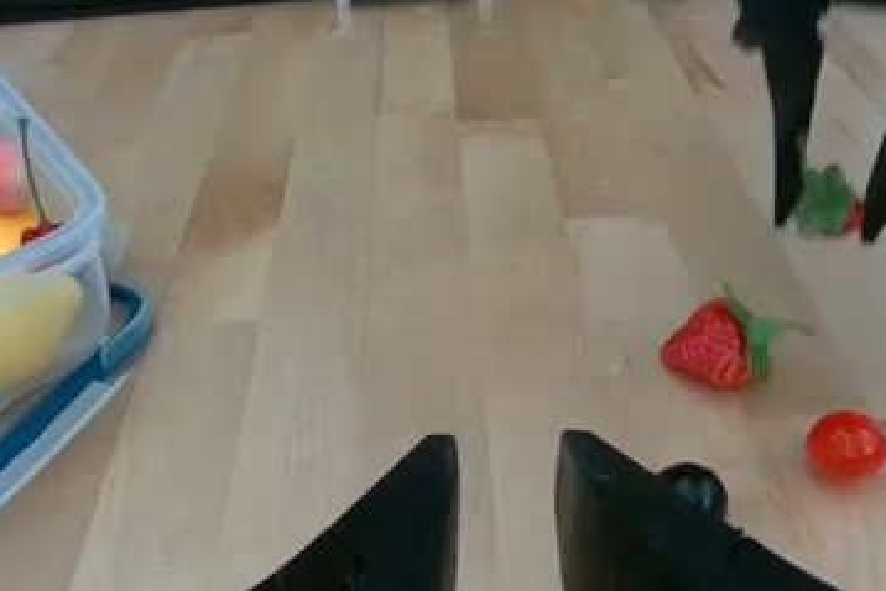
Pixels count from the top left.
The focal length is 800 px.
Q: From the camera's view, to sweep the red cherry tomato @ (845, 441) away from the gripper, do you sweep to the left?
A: no
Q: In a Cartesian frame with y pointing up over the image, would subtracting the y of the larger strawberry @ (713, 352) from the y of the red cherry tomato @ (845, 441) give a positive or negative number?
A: negative
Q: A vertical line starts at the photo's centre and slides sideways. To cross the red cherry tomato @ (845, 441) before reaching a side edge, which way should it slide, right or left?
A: right
